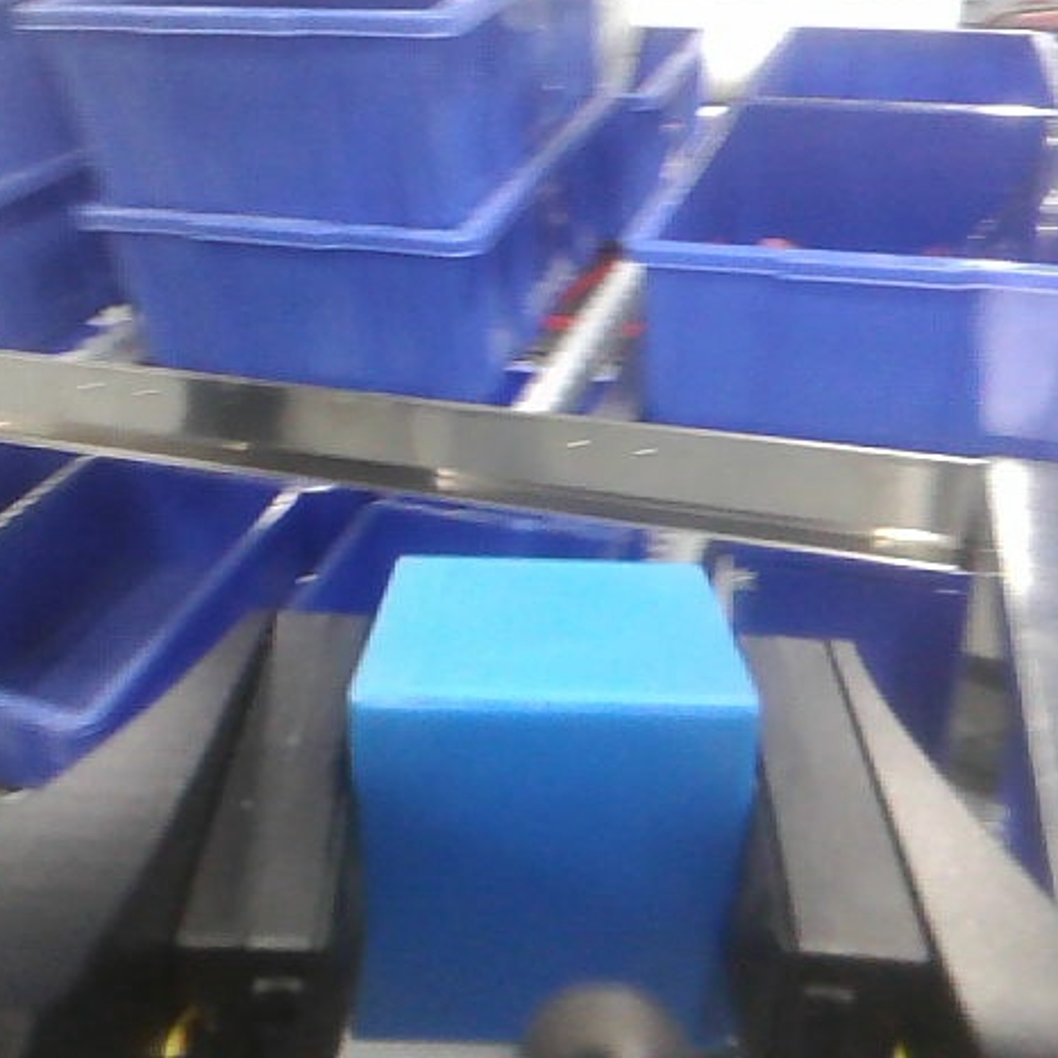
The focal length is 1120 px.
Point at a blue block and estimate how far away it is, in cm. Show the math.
Pixel: (557, 711)
Opposite edges: (356, 797), (749, 800)
Size in pixels = √((749 - 356)² + (800 - 797)²) = 393 px
True size ≈ 3.3 cm
Depth = focal length × true size / size in pixels = 1120 × 3.3 / 393 = 9.4 cm
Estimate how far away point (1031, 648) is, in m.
0.59
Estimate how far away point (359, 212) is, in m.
0.87
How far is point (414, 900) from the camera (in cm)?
10.2
